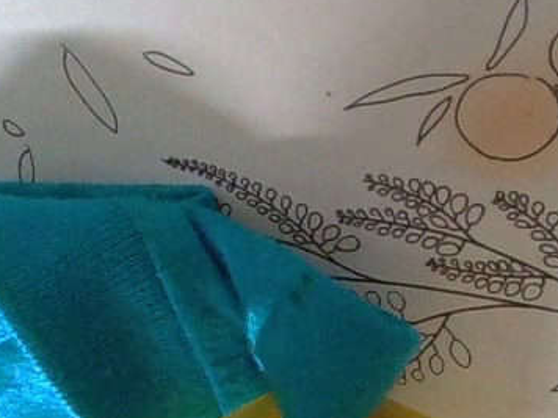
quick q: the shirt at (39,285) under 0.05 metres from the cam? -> No
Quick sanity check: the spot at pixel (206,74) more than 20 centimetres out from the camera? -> No
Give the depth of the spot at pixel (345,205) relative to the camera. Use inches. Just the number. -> 3.2
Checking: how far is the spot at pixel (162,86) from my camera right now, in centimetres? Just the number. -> 8.2
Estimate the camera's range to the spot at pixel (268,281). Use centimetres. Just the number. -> 8.3
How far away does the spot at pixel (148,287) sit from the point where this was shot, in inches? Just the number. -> 3.5
